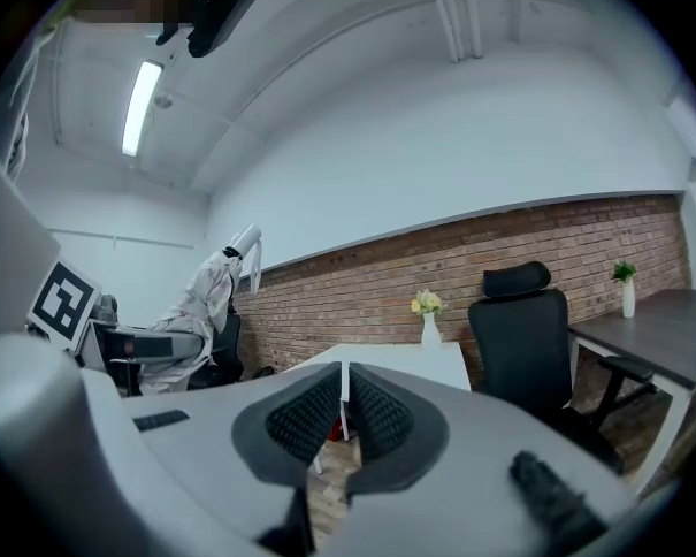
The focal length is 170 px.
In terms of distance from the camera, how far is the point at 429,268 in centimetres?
98.9

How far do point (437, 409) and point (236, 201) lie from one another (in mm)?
2665

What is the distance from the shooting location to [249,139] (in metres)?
1.763

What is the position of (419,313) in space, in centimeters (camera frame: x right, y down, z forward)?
(36.9, 18.1, 85.7)

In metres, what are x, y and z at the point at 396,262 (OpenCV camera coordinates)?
(0.309, -0.099, 1.090)

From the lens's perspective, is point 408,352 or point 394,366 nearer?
point 394,366

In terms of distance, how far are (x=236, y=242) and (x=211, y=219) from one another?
10.715ft

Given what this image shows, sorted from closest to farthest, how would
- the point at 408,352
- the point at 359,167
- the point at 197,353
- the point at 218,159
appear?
the point at 197,353, the point at 408,352, the point at 359,167, the point at 218,159

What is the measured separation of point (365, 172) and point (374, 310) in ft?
3.058

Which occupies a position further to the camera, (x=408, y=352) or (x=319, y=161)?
(x=319, y=161)

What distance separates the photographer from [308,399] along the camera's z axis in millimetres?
74

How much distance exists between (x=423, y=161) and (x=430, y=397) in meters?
1.177

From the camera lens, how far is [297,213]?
1349 millimetres

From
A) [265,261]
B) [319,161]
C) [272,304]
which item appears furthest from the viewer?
[272,304]

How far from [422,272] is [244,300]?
79.14 inches

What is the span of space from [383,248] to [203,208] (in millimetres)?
3449

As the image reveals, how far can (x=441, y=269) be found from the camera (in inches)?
37.65

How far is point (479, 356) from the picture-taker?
81.8 centimetres

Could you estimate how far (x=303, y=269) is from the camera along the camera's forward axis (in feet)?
4.851

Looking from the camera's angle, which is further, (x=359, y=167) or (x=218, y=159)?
(x=218, y=159)

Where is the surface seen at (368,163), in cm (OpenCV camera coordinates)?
(14.3, -77.3, 105.0)

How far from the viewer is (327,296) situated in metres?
1.343

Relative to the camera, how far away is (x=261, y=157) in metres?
1.748
